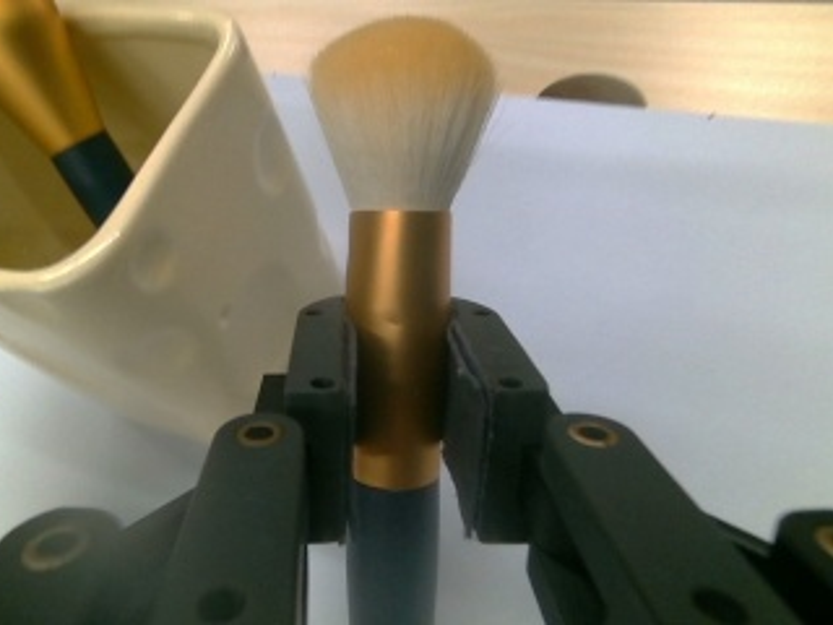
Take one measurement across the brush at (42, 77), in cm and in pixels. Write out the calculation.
Actual size ≈ 2.2 cm
Edge pixels: (5, 110), (72, 53)
Size in pixels = sqrt((72 - 5)^2 + (110 - 53)^2) = 88 px
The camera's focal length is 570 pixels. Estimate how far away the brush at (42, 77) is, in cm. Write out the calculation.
Depth = focal length * actual size / size in pixels = 570 * 2.2 / 88 = 14.2 cm
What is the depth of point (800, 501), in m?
0.15
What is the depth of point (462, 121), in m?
0.07
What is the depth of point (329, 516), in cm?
7.1
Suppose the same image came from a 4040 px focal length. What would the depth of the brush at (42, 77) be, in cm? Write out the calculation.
Depth = focal length * actual size / size in pixels = 4040 * 2.2 / 88 = 101.0 cm
